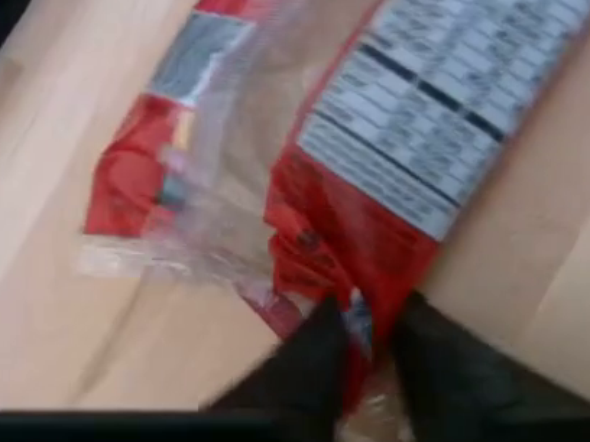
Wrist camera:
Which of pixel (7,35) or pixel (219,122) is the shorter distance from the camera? pixel (219,122)
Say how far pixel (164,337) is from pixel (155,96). 58 mm
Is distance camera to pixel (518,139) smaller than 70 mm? no
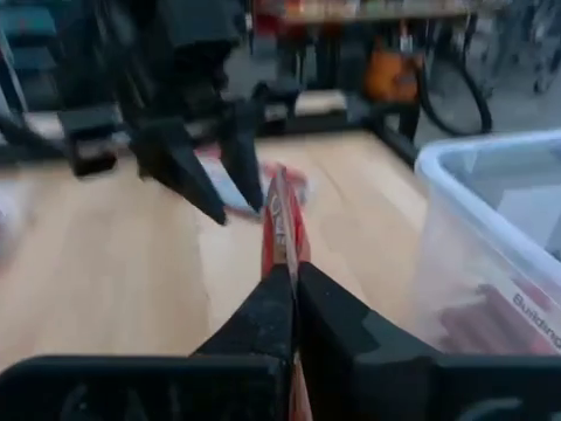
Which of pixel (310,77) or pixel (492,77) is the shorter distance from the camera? pixel (310,77)
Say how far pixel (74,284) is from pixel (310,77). 2661 mm
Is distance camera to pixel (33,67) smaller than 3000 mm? yes
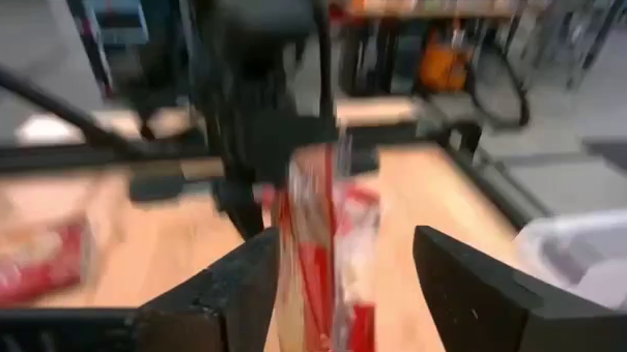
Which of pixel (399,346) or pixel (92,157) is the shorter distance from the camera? pixel (399,346)
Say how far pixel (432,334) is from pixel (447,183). 252 mm
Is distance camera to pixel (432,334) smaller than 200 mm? no
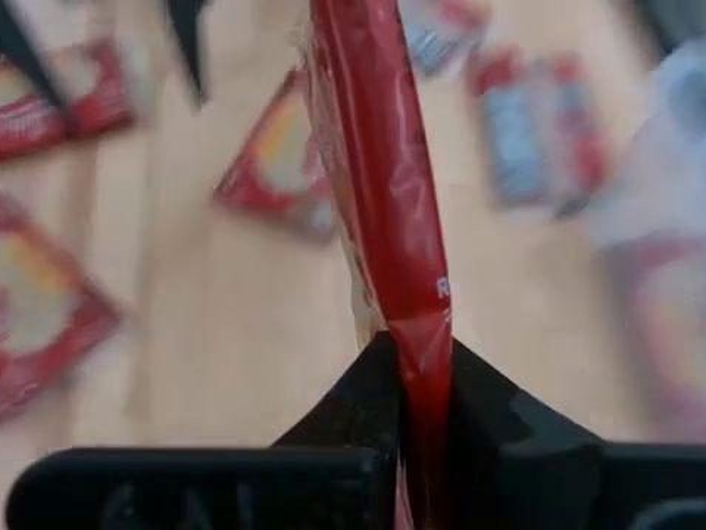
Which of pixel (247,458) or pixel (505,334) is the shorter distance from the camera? pixel (247,458)
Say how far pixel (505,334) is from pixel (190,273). 237 mm
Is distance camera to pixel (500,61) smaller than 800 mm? yes
